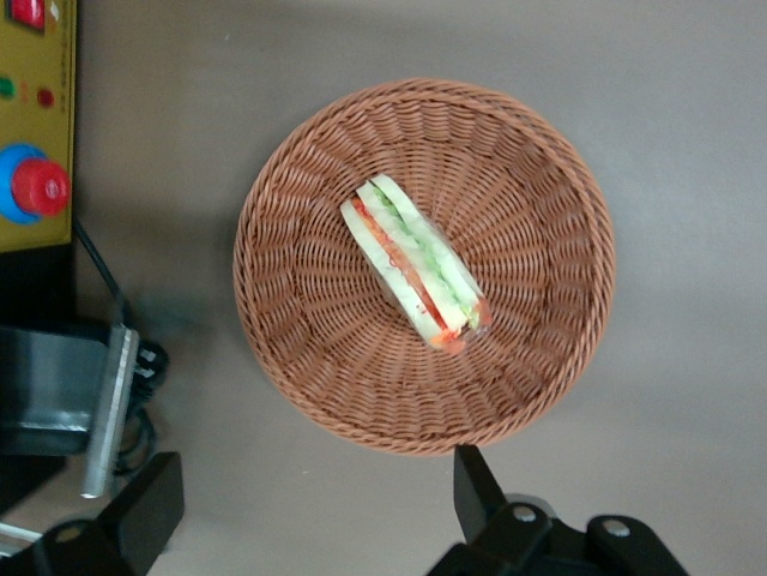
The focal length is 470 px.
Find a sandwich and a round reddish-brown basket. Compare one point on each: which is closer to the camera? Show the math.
Sandwich: pixel (438, 293), depth ≈ 29.6 cm
Round reddish-brown basket: pixel (512, 195), depth ≈ 38.2 cm
Depths: 29.6 < 38.2
Closer to the camera: sandwich
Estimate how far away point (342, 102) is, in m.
0.336
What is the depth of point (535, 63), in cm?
37.3
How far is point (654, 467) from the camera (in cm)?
43.9
